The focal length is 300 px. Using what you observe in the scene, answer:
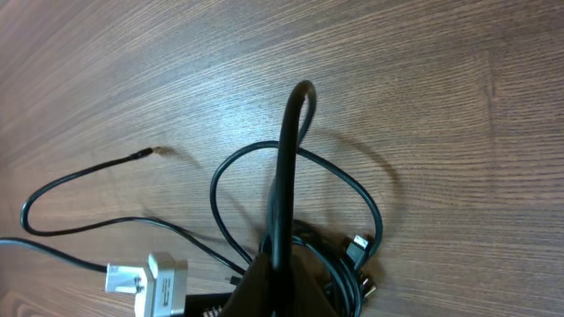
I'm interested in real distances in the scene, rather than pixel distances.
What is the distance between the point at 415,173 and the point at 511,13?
115 mm

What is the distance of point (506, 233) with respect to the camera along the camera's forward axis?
19.9 centimetres

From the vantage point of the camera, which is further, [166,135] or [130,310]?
[130,310]

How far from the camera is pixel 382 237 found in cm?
24.0

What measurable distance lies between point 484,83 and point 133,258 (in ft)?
1.499

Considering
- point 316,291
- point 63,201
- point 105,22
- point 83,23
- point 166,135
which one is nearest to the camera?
point 316,291

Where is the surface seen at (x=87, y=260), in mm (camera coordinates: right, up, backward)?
(-326, -171, -494)

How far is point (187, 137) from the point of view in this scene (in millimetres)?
333

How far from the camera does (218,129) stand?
1.014ft

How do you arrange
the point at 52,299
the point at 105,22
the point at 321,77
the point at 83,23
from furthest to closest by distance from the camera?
the point at 52,299
the point at 83,23
the point at 105,22
the point at 321,77

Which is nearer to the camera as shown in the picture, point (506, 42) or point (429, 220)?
point (506, 42)

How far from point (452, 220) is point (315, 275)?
0.128 meters

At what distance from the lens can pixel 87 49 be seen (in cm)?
40.6

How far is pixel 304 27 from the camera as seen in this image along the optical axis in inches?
9.71

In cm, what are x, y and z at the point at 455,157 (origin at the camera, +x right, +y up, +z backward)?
(12.0, 0.1, -20.7)

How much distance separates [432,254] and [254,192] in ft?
0.535

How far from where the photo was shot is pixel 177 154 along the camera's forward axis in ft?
1.131

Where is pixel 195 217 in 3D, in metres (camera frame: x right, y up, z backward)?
(-0.100, -0.068, -0.345)

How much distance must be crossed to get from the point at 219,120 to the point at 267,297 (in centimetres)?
25.3

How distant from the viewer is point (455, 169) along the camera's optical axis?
0.208 meters

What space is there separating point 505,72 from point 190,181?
11.84 inches

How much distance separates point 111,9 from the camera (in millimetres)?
367

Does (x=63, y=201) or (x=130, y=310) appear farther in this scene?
(x=63, y=201)
